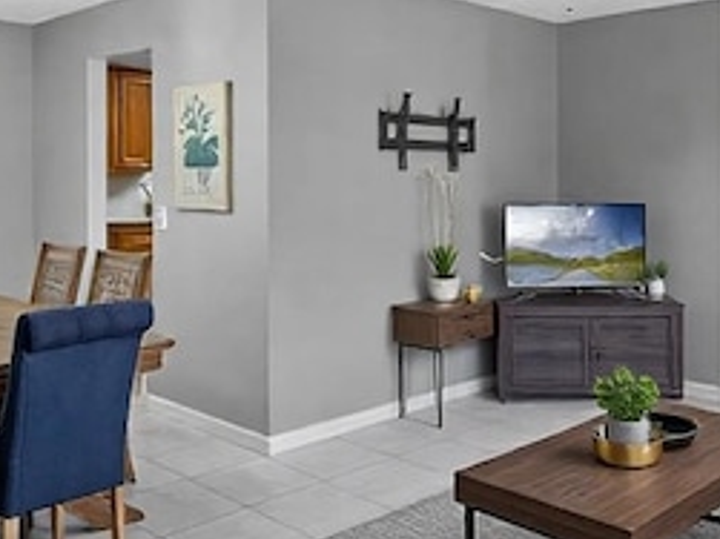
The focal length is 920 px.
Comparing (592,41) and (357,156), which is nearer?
(357,156)

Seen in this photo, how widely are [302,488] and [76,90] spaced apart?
3233 millimetres

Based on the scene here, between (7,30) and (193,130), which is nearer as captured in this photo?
(193,130)

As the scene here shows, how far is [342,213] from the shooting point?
4842 millimetres

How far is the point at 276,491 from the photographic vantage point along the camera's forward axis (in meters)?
4.14

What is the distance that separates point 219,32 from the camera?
468 cm

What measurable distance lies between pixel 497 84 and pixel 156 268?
2.37m

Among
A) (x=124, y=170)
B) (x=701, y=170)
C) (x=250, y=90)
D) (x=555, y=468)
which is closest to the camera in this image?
(x=555, y=468)

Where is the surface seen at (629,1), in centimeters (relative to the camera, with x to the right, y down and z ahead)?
(164, -162, 536)

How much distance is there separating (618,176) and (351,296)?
2107 millimetres

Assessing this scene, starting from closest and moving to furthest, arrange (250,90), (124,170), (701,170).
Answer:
(250,90) → (701,170) → (124,170)

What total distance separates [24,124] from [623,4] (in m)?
4.14

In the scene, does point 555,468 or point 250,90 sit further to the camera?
point 250,90

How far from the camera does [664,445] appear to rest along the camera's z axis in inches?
126

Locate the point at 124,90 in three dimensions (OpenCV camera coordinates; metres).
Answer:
(-1.69, -1.31, 6.63)

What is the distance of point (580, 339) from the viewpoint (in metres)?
5.46

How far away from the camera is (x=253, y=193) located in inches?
179

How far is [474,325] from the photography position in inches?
207

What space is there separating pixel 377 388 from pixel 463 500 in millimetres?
2184

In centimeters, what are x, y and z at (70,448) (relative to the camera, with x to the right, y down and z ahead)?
(-88, 53, 297)

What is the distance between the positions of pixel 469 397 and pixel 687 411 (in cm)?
221

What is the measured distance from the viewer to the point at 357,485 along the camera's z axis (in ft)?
13.8

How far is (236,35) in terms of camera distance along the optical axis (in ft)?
15.0
